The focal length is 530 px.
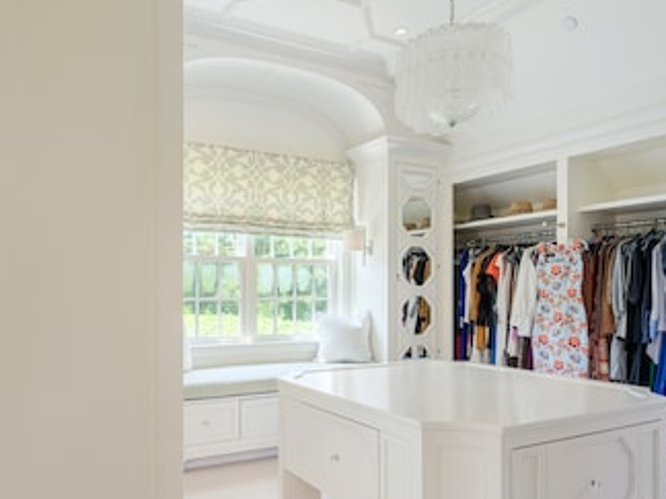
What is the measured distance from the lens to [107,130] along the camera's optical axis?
1116mm

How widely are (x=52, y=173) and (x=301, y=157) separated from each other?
3834 millimetres

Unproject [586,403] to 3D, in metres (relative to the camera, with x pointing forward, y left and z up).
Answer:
(2.18, -0.96, -0.60)

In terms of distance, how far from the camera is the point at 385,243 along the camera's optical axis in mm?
4679

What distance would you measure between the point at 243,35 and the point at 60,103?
10.2ft

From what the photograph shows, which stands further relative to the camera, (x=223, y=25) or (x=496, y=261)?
(x=496, y=261)

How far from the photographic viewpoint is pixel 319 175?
192 inches

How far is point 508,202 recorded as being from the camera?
203 inches

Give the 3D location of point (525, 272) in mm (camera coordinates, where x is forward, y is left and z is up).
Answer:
(4258, -1415, -184)

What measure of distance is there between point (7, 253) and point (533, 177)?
446cm

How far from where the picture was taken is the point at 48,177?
1038 millimetres

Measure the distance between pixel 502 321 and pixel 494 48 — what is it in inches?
97.7

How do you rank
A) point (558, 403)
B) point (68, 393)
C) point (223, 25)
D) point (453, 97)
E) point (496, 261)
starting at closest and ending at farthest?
1. point (68, 393)
2. point (558, 403)
3. point (453, 97)
4. point (223, 25)
5. point (496, 261)

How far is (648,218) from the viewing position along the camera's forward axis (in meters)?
4.22

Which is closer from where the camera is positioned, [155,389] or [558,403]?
[155,389]

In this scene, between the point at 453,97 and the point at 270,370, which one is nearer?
the point at 453,97

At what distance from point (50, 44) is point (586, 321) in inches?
147

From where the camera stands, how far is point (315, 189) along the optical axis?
4.84 m

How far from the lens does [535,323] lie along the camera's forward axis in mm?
4167

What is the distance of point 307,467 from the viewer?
2420 millimetres

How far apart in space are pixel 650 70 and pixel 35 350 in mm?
3843

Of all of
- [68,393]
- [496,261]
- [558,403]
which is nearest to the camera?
[68,393]

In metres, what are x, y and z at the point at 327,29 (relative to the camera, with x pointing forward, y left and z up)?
(3.94, 0.07, 1.57)
